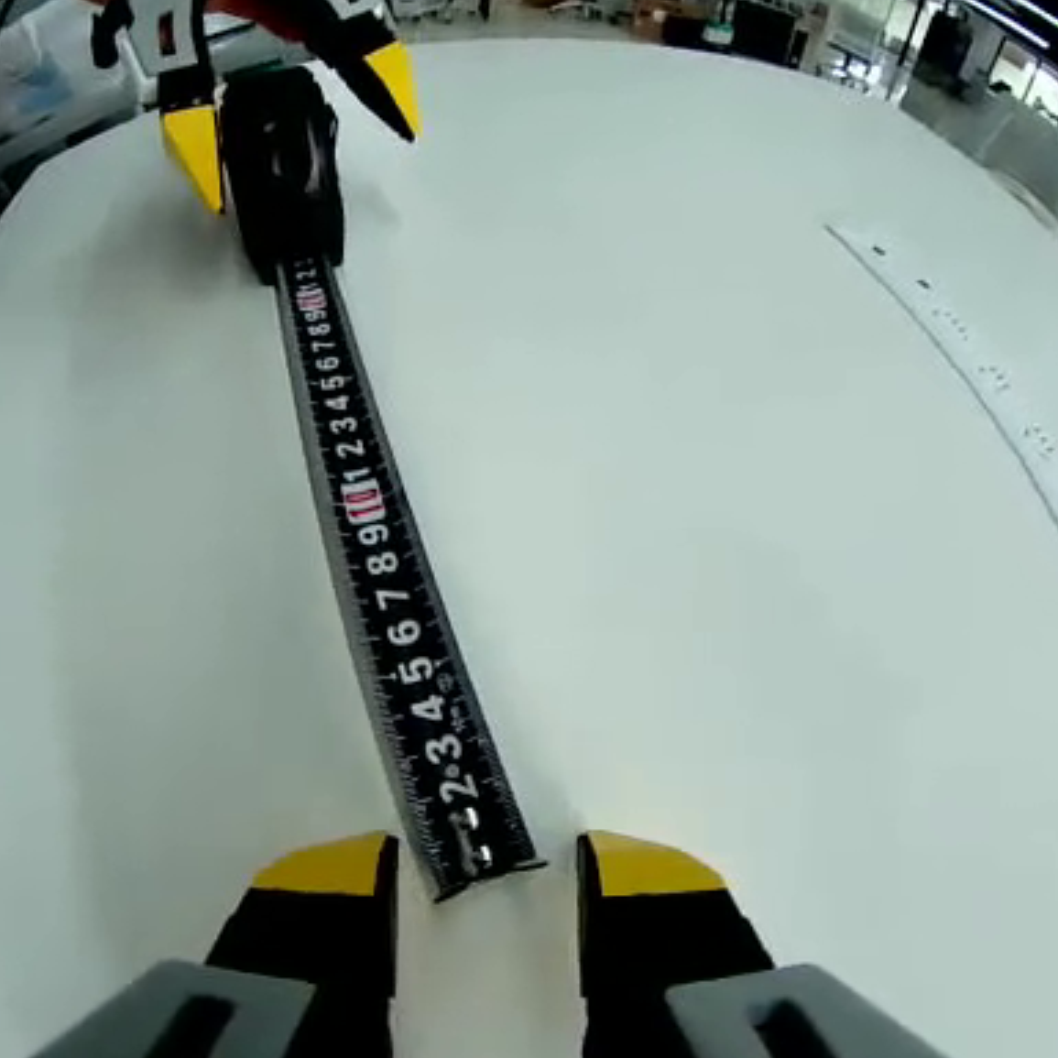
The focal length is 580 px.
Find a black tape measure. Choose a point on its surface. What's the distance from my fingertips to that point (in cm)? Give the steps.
Where the fingertips would meet: at (512, 828), depth ≈ 12.5 cm
Black tape measure: at (457, 798), depth ≈ 12.0 cm
Ahead = object depth − fingertip depth = 12.0 − 12.5 = -0.5 cm
Right of the fingertips ≈ -1.2 cm
Down from the fingertips ≈ -1.0 cm
Total distance = √(ahead² + right² + down²) = √((-0.5)² + (-1.2)² + (-1.0)²) = 1.6 cm
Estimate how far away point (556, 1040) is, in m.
0.11
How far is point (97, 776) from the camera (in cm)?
13.0
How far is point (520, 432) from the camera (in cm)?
18.3
